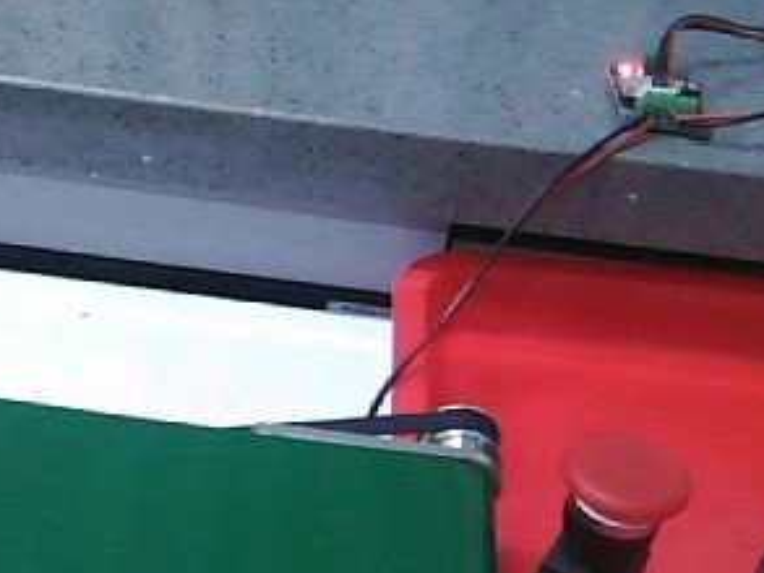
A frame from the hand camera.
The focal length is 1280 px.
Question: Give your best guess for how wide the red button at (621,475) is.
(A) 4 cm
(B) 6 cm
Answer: (A)

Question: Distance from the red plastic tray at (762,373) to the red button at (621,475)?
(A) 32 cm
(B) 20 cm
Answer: (B)

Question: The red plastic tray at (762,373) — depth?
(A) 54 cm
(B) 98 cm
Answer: (A)

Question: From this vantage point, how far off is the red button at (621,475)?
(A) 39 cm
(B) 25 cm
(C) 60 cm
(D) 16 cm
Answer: (A)

